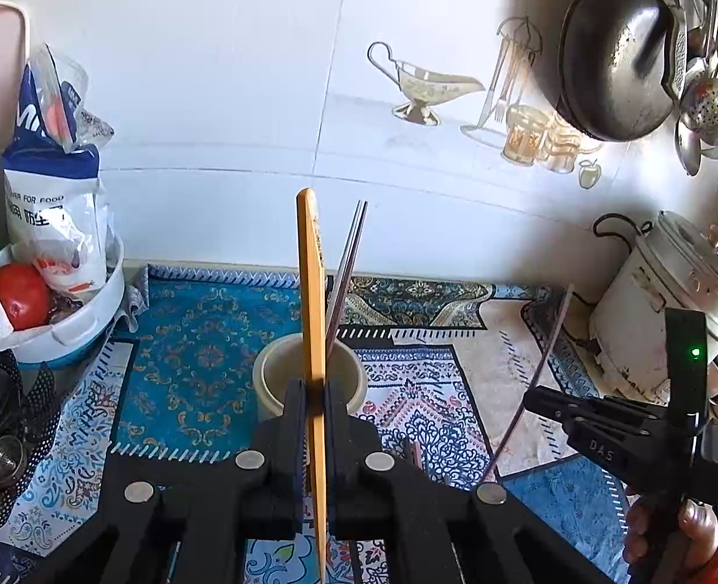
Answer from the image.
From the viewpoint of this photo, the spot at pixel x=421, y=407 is 39.4 centimetres away.
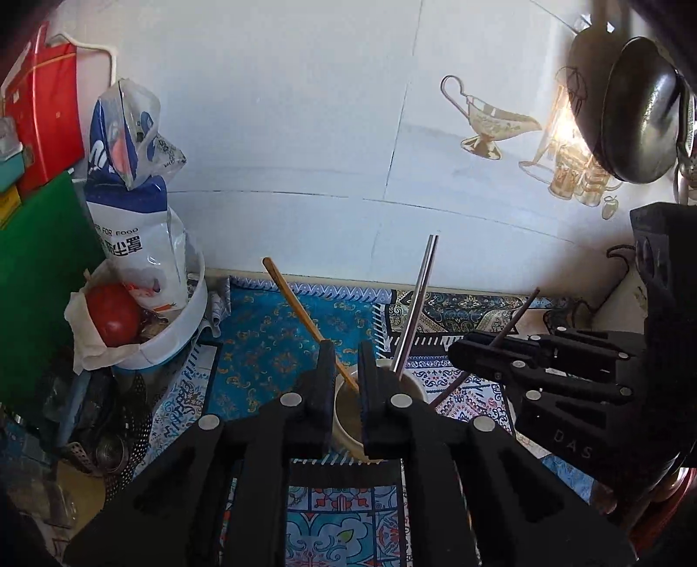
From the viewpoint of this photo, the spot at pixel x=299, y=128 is 23.8 centimetres away.
